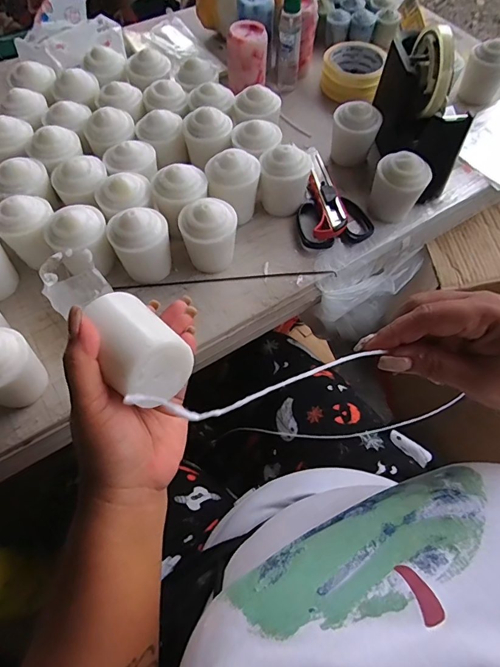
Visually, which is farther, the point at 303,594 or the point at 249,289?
the point at 249,289

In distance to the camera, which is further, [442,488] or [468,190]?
[468,190]

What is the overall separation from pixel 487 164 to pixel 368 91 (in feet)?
0.698

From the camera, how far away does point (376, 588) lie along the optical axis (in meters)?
0.208

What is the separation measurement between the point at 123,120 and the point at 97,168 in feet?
0.273

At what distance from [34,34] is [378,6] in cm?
51.4

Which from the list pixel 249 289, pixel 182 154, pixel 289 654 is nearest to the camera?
pixel 289 654

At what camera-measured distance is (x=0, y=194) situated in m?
0.428

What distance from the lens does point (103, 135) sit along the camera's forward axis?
0.474 m

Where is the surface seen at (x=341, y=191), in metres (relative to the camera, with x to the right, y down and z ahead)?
(0.118, -0.183, 0.533)

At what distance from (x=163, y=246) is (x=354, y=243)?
0.212m

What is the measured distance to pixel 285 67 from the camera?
60.1cm

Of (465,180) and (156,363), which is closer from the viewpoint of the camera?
(156,363)

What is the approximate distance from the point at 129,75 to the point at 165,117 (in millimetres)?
125

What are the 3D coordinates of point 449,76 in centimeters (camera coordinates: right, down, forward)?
(21.1, -27.2, 43.7)

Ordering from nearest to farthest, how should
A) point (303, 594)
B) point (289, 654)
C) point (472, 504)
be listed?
point (289, 654) < point (303, 594) < point (472, 504)

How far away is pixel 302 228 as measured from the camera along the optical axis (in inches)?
18.66

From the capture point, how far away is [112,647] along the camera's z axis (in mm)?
242

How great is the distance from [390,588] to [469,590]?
3.7 centimetres

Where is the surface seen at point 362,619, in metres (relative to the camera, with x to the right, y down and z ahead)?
(0.054, 0.136, 0.197)

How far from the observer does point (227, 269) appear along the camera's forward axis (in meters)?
0.449

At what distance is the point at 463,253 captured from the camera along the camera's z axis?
1.964ft

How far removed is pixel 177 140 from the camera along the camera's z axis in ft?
1.606
